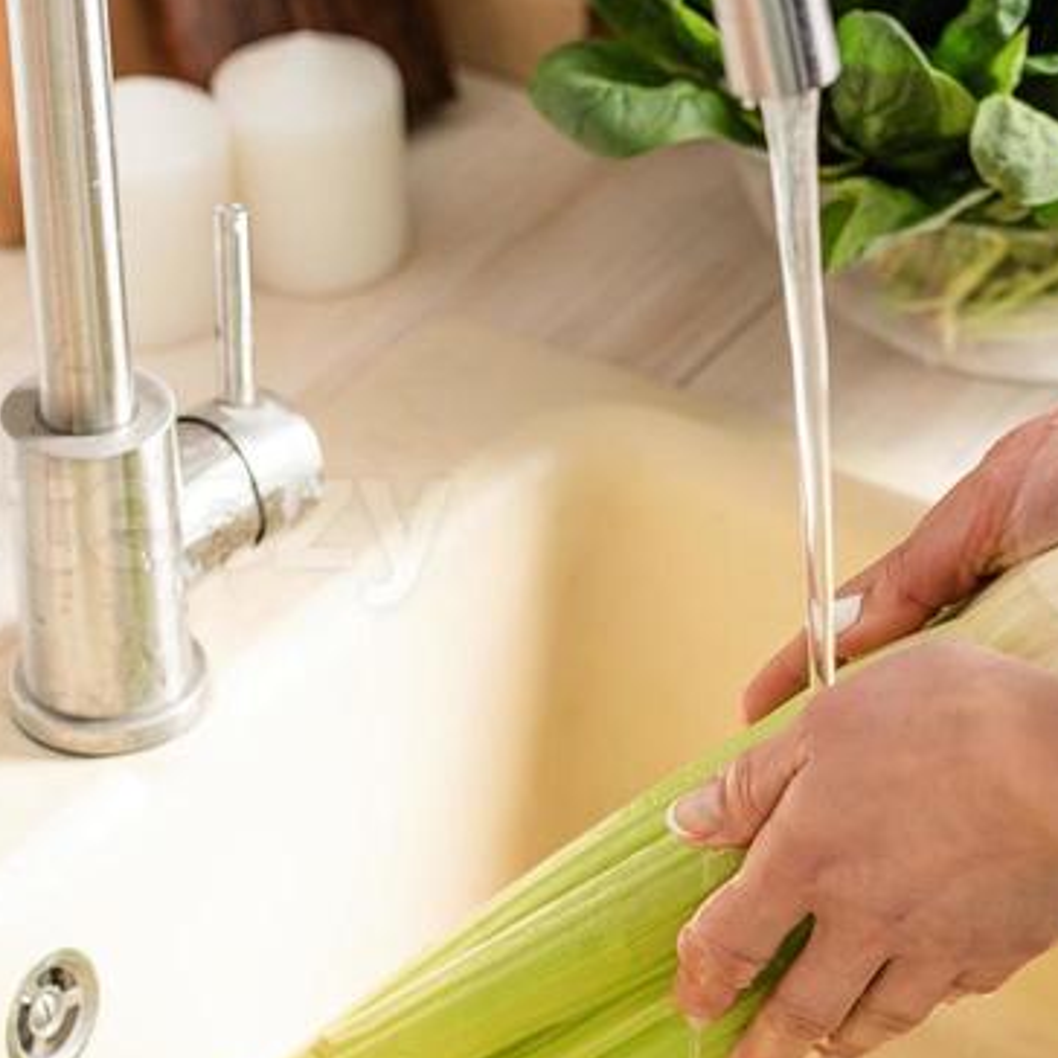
### Which is further off, the celery bunch at pixel (571, 1036) or the short white candle at pixel (170, 202)? Reply in plain English.
That's the short white candle.

